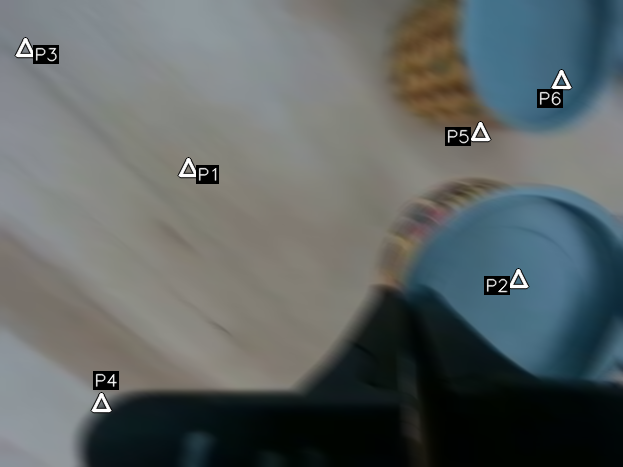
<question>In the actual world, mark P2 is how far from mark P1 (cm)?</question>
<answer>Estimated: 16.8 cm.</answer>
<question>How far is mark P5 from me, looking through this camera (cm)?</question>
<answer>The camera is 24.8 cm from mark P5.</answer>
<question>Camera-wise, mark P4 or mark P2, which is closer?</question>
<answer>Mark P2, by the look of it.</answer>
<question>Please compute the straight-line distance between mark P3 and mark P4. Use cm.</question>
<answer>approx 17.8 cm</answer>
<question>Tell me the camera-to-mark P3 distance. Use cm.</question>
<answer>Approximately 19.9 cm.</answer>
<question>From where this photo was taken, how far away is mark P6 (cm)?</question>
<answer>Around 14.5 cm.</answer>
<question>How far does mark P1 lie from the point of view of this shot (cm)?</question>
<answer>It's 22.2 cm away.</answer>
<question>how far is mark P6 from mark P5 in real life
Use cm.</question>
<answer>It's about 10.4 cm.</answer>
